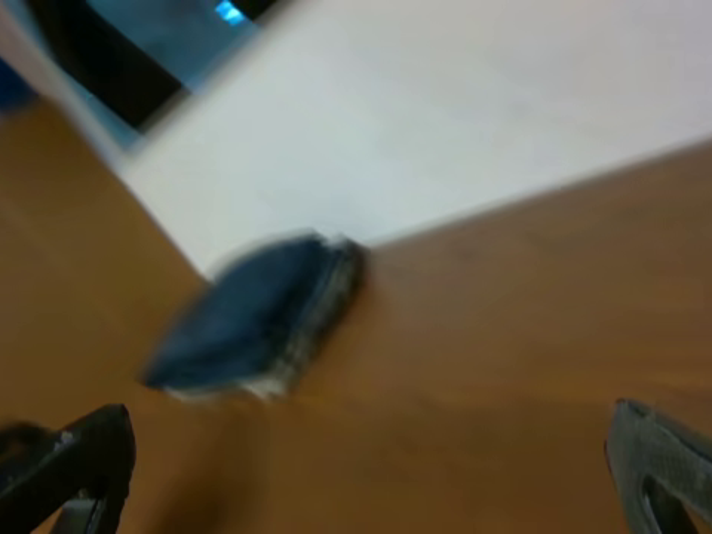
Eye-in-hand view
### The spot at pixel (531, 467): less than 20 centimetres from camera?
no

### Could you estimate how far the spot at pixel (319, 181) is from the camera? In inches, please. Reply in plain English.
The spot at pixel (319, 181) is at a depth of 31.2 inches.

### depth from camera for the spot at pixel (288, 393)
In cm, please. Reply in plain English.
In camera coordinates, the spot at pixel (288, 393) has a depth of 56.4 centimetres.

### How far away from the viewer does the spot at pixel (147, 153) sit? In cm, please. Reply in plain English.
The z-distance from the camera to the spot at pixel (147, 153) is 98.7 centimetres.

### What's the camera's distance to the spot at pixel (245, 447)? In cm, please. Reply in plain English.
The spot at pixel (245, 447) sits 51.9 centimetres from the camera.

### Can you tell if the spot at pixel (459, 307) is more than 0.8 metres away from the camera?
no

